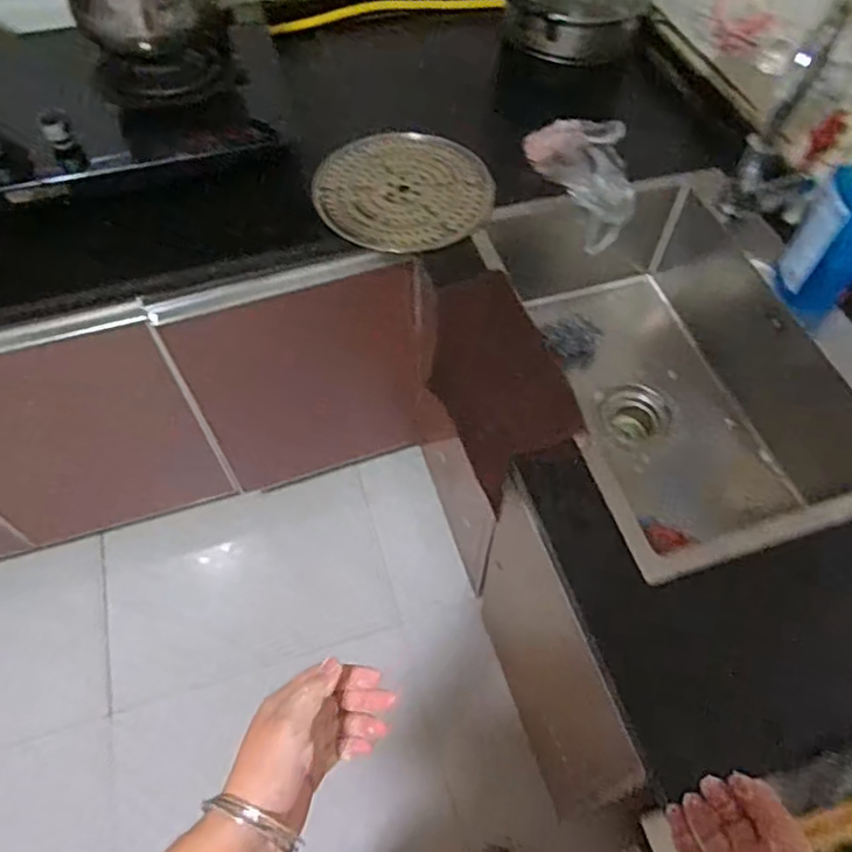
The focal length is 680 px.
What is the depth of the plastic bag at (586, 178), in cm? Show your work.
Endpoints: (590, 120), (590, 254)
Real span ≈ 21.2 cm
Apparent span = 254 - 120 = 134 px
Distance from the camera = focal length × real span / apparent span = 680 × 21.2 / 134 = 107.6 cm
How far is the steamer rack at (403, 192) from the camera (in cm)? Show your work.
Endpoints: (311, 192), (496, 192)
Real span ≈ 28.6 cm
Apparent span = 496 - 311 = 185 px
Distance from the camera = focal length × real span / apparent span = 680 × 28.6 / 185 = 105.1 cm
